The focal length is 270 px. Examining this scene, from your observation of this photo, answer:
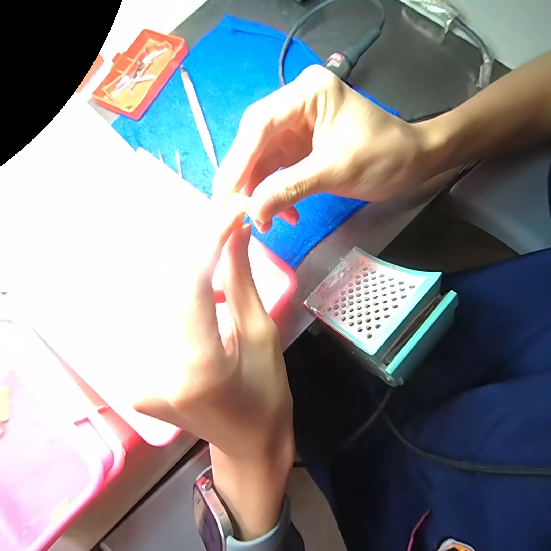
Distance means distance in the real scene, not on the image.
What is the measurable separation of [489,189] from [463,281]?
9.6 centimetres

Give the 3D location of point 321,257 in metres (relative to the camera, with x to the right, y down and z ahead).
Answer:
(0.045, -0.018, 0.264)

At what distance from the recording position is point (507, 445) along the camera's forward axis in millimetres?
184

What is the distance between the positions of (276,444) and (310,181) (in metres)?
0.15

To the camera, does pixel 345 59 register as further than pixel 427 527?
Yes

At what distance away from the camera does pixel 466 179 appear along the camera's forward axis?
26.7 centimetres

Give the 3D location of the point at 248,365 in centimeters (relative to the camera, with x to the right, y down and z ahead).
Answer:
(-1.4, 4.6, 13.9)

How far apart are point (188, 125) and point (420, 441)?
395 mm

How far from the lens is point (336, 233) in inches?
10.52

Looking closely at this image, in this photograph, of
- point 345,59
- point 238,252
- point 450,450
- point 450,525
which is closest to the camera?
point 238,252

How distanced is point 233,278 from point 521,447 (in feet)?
0.71

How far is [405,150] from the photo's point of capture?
162mm

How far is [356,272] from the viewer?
0.814 ft

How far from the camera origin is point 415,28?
0.32 metres

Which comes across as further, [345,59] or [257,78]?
[257,78]

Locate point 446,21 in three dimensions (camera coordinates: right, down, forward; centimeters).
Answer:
(18.9, -28.0, 29.9)

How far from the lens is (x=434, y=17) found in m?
0.31

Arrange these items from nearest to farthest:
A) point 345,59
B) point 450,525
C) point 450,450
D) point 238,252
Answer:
point 238,252 → point 450,525 → point 450,450 → point 345,59

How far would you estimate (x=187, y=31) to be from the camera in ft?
1.08

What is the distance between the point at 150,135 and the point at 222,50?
13.4cm

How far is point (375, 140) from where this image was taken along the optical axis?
15.6 centimetres

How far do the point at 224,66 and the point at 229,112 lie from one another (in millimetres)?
63
